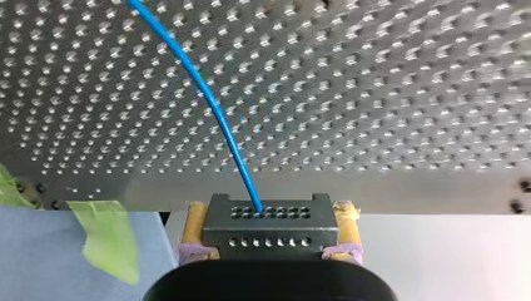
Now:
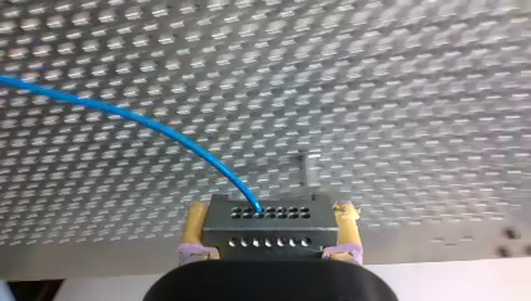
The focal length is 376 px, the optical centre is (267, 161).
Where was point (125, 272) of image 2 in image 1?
hidden
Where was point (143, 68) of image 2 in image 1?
out of view
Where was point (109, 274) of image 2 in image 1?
hidden
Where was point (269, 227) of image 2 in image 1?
moved
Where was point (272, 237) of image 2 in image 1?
moved
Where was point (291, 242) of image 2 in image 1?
moved
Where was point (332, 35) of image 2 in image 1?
out of view
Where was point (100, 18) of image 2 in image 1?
out of view
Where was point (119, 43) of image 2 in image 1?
out of view
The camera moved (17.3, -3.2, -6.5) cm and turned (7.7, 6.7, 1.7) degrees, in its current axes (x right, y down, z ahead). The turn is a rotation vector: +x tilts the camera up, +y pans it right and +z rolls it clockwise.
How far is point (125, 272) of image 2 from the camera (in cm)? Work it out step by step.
Same point in image 1: hidden, so can't triangulate
Depth by eye: about 45.3 cm
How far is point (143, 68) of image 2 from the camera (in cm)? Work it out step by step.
Same point in image 1: out of view, so can't triangulate
Depth by eye: about 29.7 cm
